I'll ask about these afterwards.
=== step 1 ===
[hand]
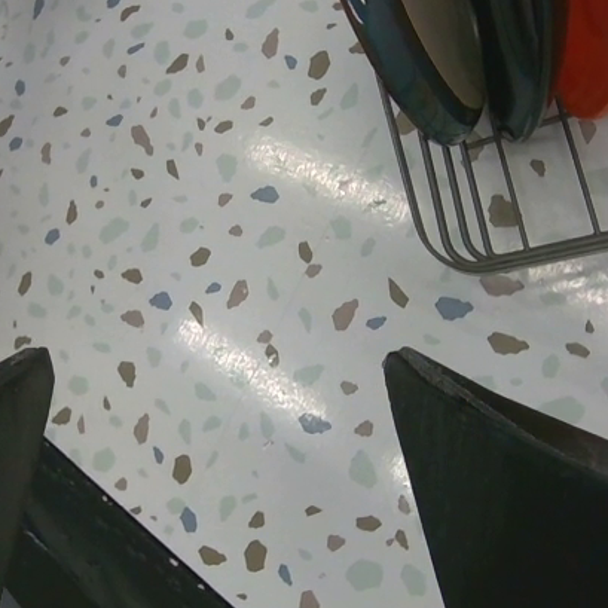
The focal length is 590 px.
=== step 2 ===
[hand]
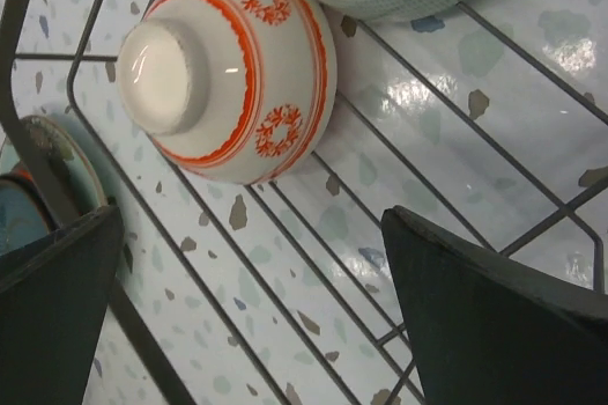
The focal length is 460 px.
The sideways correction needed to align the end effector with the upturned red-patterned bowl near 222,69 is 11 mm to the left.
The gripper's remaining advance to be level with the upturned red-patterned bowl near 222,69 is 65 mm.
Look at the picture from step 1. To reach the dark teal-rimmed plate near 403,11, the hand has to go right.
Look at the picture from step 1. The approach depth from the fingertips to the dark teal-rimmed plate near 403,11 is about 136 mm.
